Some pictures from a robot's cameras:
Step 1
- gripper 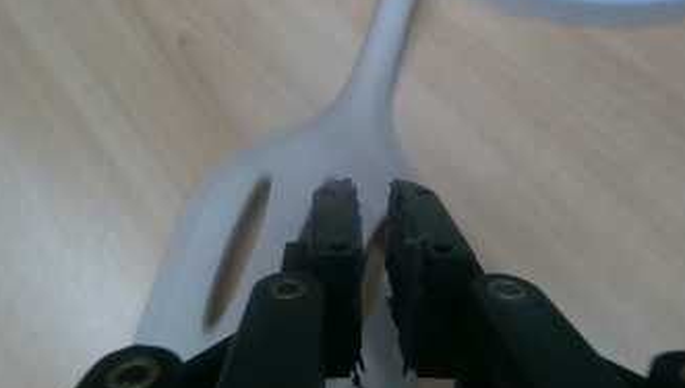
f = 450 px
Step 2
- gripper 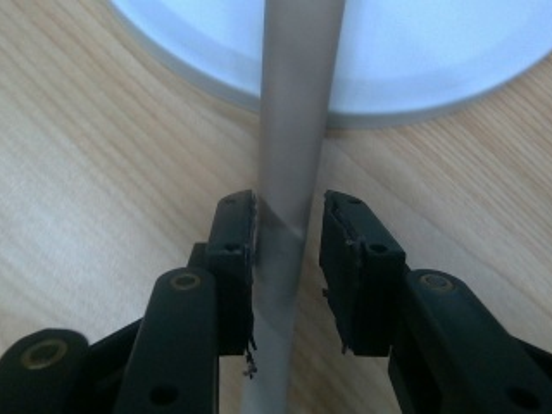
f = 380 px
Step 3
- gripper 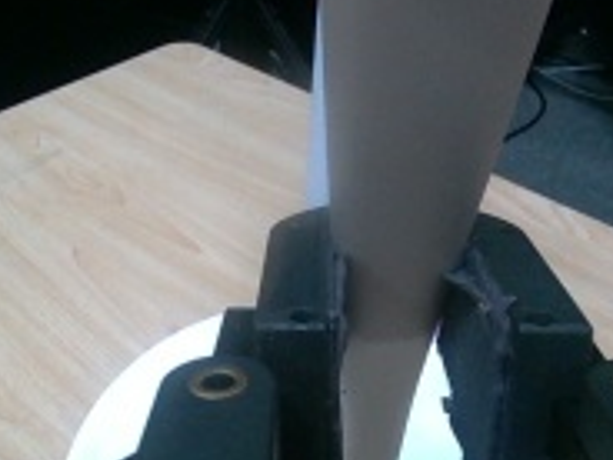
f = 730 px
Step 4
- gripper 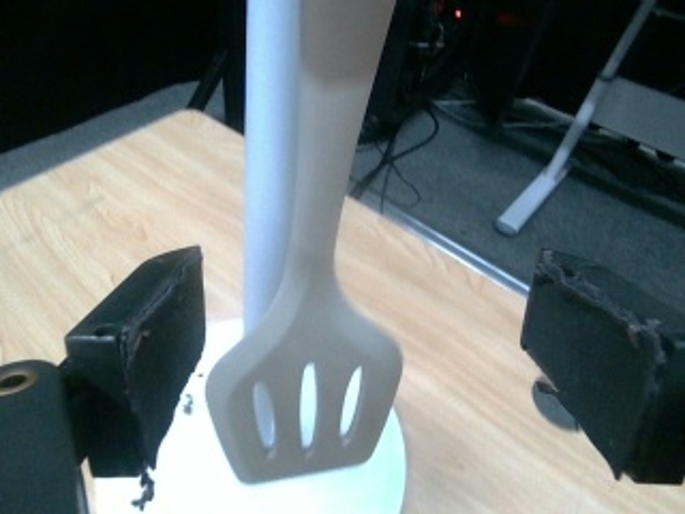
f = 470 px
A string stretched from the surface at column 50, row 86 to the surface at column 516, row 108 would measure 173 cm.
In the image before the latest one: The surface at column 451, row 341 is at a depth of 9 cm.
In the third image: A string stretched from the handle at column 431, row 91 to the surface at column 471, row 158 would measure 1 cm.
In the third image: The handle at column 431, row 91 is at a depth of 7 cm.
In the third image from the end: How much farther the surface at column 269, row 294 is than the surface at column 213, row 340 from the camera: 4 cm.
